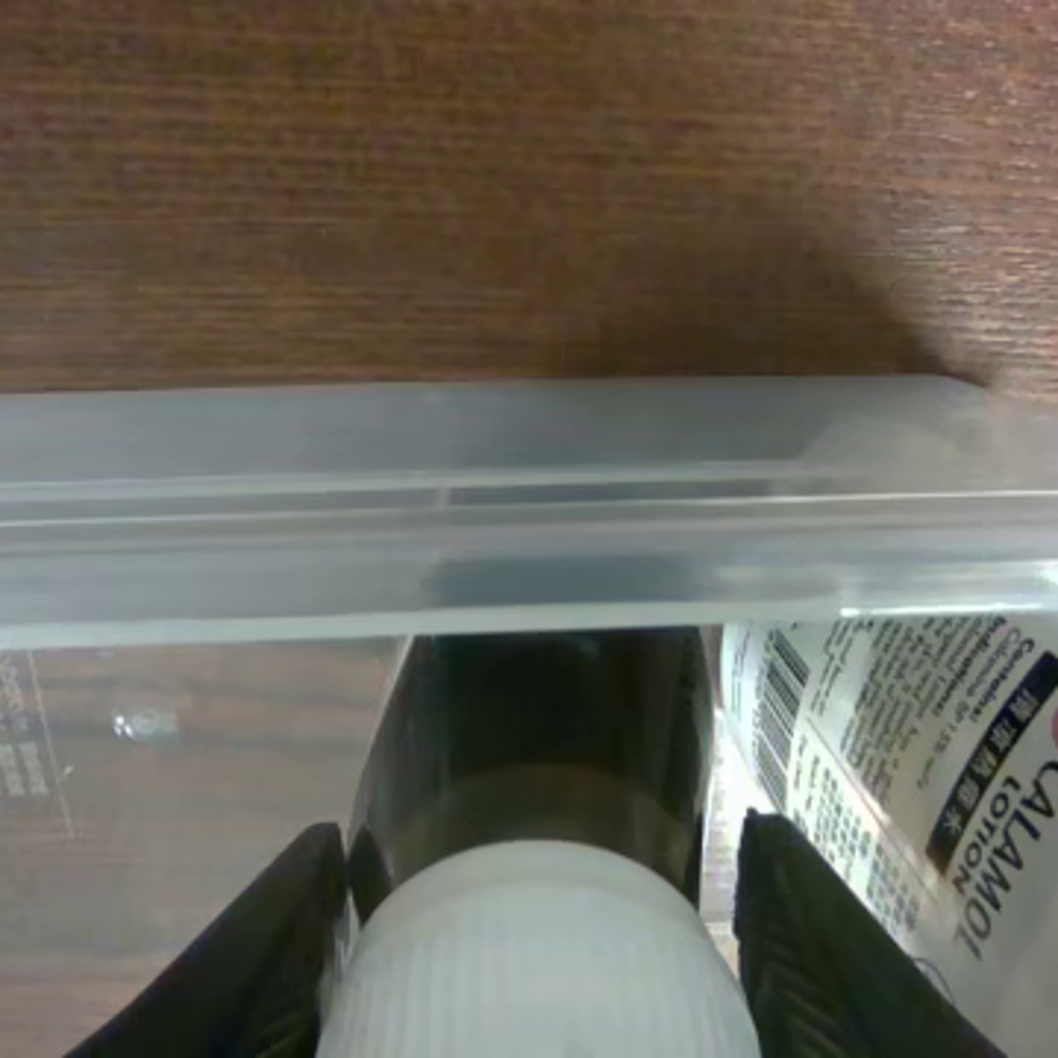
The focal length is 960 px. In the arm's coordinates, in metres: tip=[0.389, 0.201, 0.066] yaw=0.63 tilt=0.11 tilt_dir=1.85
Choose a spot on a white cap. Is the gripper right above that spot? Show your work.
White cap: pixel (536, 953)
Where the gripper would land: (490, 588)
Gap right in the image ≈ 0.002 m
Gap up in the image ≈ 0.015 m, ignoring height (the point only appears below the landing spot because of the viewpoint)
Image right, in the arm's axes = (cos(yaw), sin(yaw)) = (cos(0.63), sin(0.63)) = (0.808, 0.589)
Image up, in the arm's axes = (-sin(yaw), cos(yaw)) = (-0.589, 0.808)
Move = gap right * image right + gap up * image up = 0.002 * (0.808, 0.589) + 0.015 * (-0.589, 0.808) = (-0.007, 0.013) m
Goal = tip + move = (0.389, 0.201) + (-0.007, 0.013) = (0.382, 0.214) m
Length of the move = sqrt((-0.007)^2 + 0.013^2) = 0.015 m
Lined up (within 0.02 m)? 0.015 < 0.02, so yes
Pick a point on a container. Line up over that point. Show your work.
Container: pixel (80, 768)
Where the gripper would land: (490, 588)
Gap right in the image ≈ -0.076 m
Gap up in the image ≈ -0.036 m
Image right, in the arm's axes = (cos(yaw), sin(yaw)) = (cos(0.63), sin(0.63)) = (0.808, 0.589)
Image up, in the arm's axes = (-sin(yaw), cos(yaw)) = (-0.589, 0.808)
Move = gap right * image right + gap up * image up = -0.076 * (0.808, 0.589) + (-0.036) * (-0.589, 0.808) = (-0.040, -0.074) m
Goal = tip + move = (0.389, 0.201) + (-0.040, -0.074) = (0.349, 0.127) m
Length of the move = sqrt((-0.040)^2 + (-0.074)^2) = 0.084 m
Lined up to begin with (within 0.02 m)? 0.084 >= 0.02, so no
